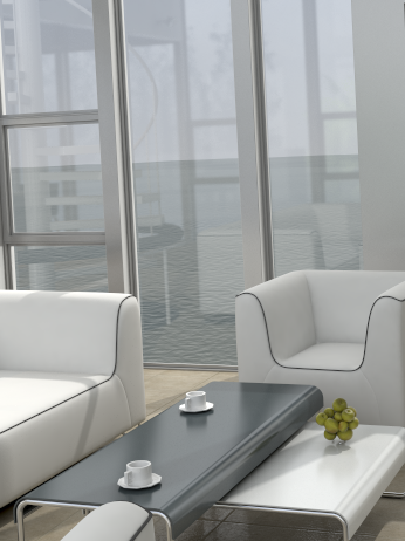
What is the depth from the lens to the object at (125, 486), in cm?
315.1
